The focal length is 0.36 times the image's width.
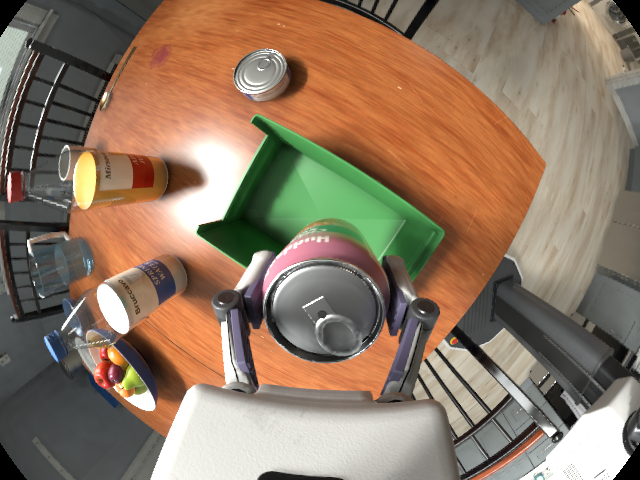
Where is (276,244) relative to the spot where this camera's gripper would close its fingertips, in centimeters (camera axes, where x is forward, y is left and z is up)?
(21.0, 7.1, 1.7)

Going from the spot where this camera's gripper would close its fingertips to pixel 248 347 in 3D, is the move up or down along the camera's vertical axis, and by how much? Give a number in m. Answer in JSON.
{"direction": "down", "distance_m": 0.024}

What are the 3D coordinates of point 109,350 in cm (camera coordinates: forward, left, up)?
(36.4, 55.1, -28.9)

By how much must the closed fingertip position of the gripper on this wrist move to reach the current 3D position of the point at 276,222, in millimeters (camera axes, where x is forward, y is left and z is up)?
(214, 72, 51)

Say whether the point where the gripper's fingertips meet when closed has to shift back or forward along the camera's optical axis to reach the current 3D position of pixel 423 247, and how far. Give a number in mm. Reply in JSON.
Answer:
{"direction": "forward", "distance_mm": 95}

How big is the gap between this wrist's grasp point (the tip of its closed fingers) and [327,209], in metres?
0.22

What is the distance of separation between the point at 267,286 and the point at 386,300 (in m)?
0.06

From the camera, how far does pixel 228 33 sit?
0.28 metres

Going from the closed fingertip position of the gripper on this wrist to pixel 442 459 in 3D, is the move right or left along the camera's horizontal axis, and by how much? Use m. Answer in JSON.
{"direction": "right", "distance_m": 0.022}

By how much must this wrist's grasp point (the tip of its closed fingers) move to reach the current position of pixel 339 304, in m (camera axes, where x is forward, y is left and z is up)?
(-0.037, -0.004, -0.005)

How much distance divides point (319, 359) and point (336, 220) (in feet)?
0.34

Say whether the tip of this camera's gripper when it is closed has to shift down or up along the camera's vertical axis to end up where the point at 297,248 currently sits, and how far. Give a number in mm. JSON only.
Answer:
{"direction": "up", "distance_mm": 20}

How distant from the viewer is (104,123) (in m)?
0.33

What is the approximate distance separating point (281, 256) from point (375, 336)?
5.8 centimetres

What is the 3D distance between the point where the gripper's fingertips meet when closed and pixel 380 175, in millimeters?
243

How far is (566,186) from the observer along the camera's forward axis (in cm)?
92.5

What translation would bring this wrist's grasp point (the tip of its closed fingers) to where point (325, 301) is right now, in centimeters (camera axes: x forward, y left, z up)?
(-3.8, 0.2, -0.3)

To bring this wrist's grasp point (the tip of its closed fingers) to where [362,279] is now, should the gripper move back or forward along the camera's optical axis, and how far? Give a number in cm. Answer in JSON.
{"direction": "back", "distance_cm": 3.9}

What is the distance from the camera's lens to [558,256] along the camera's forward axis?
103.5 centimetres

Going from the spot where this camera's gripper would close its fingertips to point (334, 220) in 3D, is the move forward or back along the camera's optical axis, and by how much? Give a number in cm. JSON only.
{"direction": "forward", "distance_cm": 3.6}
